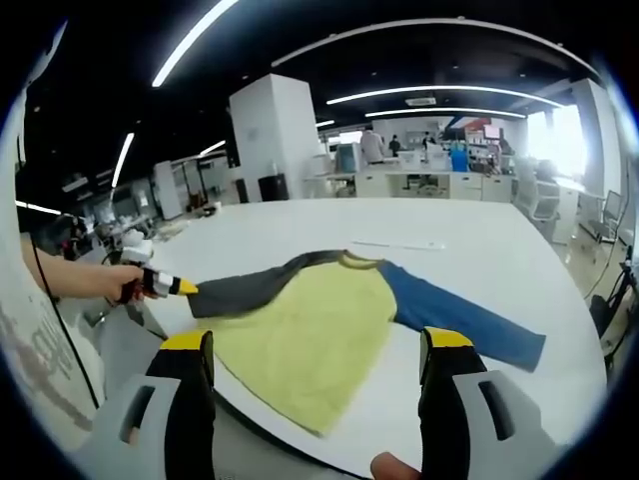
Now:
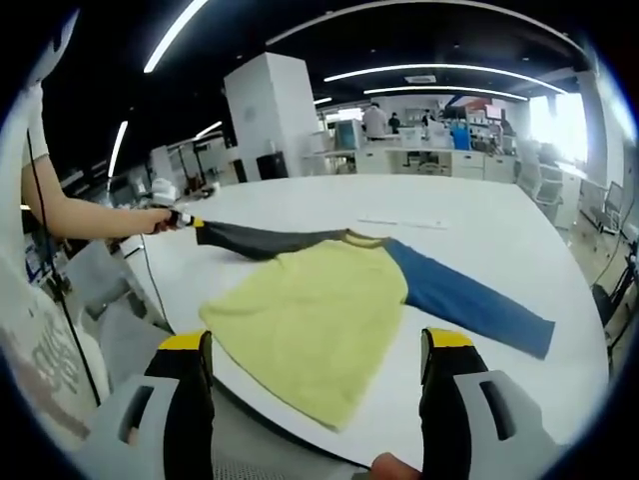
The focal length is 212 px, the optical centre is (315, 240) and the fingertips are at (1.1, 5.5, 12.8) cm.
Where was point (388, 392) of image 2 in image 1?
[373, 403]
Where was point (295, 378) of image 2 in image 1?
[285, 388]
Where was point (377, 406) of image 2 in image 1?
[361, 416]
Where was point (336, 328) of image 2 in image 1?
[327, 343]
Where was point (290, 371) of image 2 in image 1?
[280, 381]
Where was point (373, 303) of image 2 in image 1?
[363, 321]
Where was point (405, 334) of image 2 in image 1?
[393, 350]
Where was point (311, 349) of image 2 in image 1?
[301, 362]
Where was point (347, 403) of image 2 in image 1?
[333, 412]
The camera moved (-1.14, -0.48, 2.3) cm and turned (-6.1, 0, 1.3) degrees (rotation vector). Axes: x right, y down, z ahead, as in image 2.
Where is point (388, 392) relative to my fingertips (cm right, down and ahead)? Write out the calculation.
In image 1: (373, 403)
Lens distortion: too large to triangulate
Estimated depth ≈ 21.0 cm
Right of the camera ≈ 9.5 cm
Down from the camera ≈ 19.6 cm
Offset = (right, down, depth) − fingertips = (9.5, 19.6, 21.0) − (1.1, 5.5, 12.8) = (8.4, 14.1, 8.2) cm
Between the fingers? no
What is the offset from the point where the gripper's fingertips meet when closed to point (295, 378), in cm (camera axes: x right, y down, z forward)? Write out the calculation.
In image 1: (285, 388)
Lens distortion: too large to triangulate
Estimated depth ≈ 25.4 cm
Right of the camera ≈ -2.9 cm
Down from the camera ≈ 19.5 cm
Offset = (right, down, depth) − fingertips = (-2.9, 19.5, 25.4) − (1.1, 5.5, 12.8) = (-4.0, 14.0, 12.6) cm
Between the fingers? no
